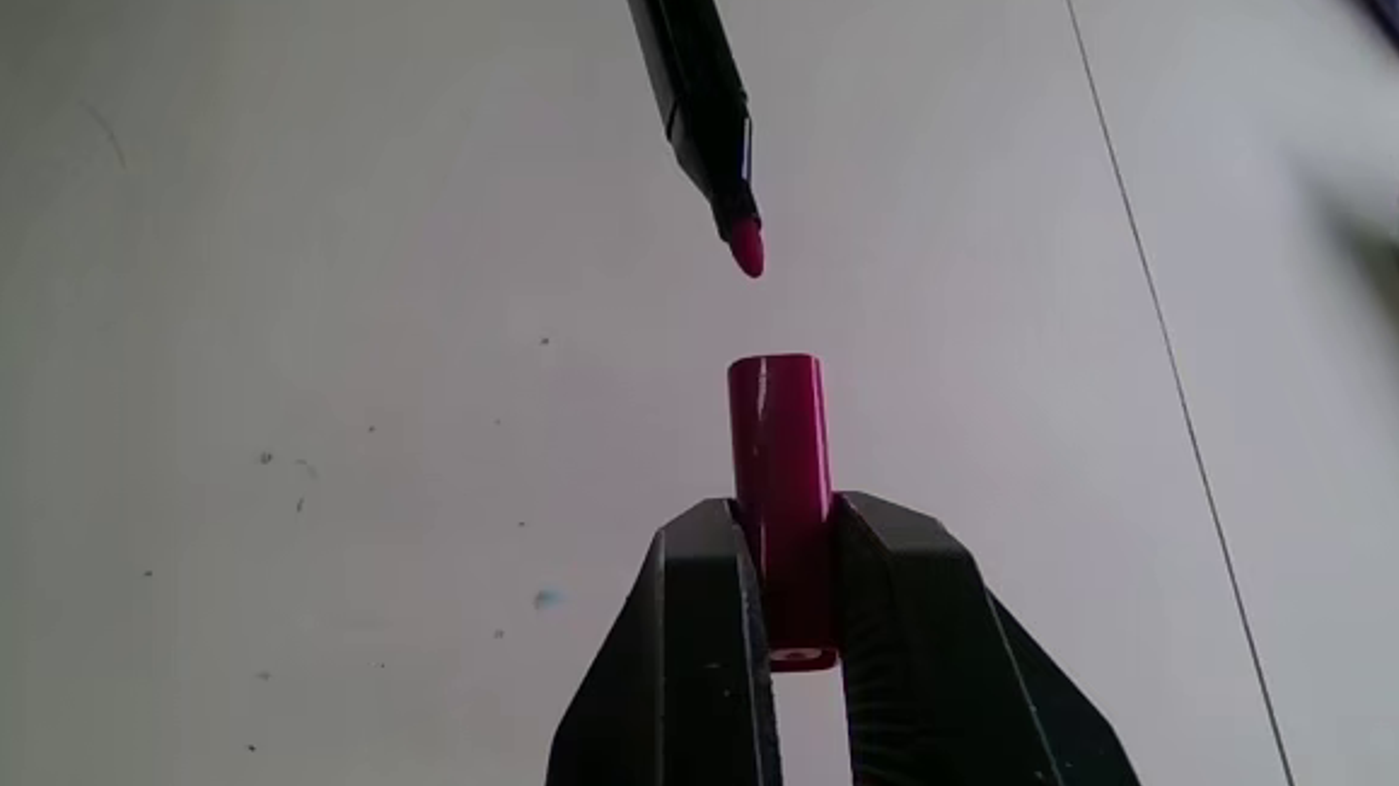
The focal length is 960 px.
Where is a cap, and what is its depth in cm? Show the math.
Pixel: (776, 487)
Opposite edges: (771, 357), (802, 670)
Apparent size = sqrt((802 - 771)^2 + (670 - 357)^2) = 315 px
Real size ≈ 3.3 cm
Depth = focal length * real size / apparent size = 960 * 3.3 / 315 = 10.1 cm
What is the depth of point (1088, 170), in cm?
31.7
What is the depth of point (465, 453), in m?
0.179
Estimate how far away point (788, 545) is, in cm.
9.6
